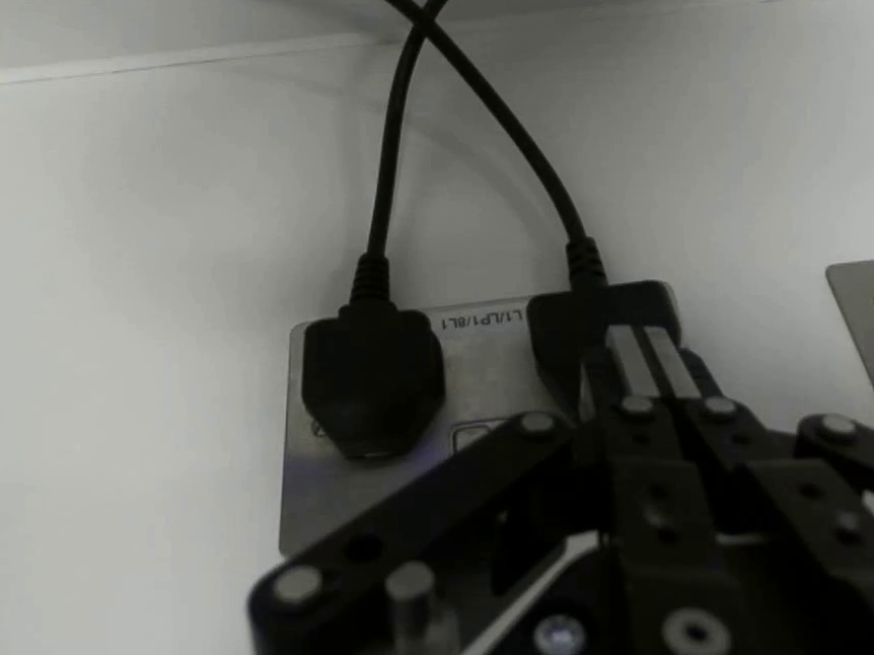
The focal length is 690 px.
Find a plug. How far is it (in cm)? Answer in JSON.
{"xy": [374, 359], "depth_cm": 23.1}
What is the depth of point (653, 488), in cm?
9.6
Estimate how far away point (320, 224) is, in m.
0.29
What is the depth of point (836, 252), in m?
0.27
